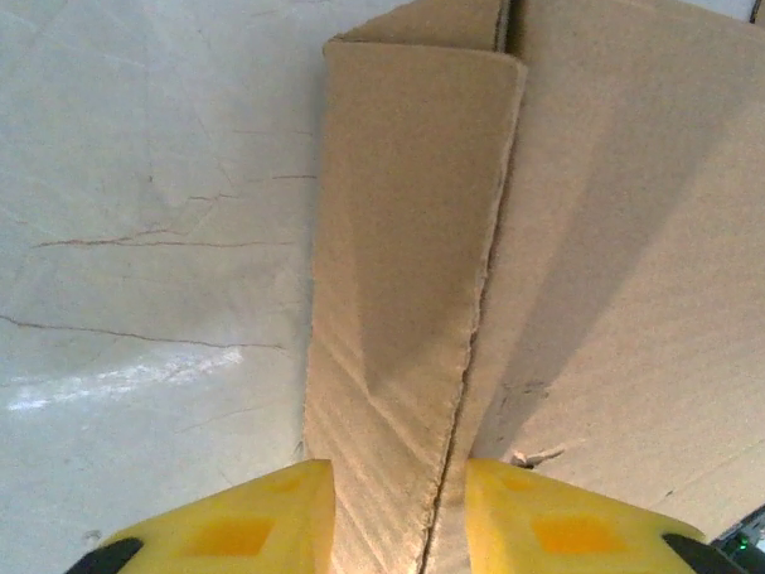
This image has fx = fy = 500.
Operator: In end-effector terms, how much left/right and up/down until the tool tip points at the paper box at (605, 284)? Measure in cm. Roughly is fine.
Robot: Right by 4 centimetres and up by 3 centimetres.
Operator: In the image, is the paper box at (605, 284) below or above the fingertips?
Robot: Above.
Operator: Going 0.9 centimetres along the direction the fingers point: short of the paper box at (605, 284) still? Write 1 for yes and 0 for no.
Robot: 1
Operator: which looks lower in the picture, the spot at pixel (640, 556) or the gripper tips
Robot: The spot at pixel (640, 556).
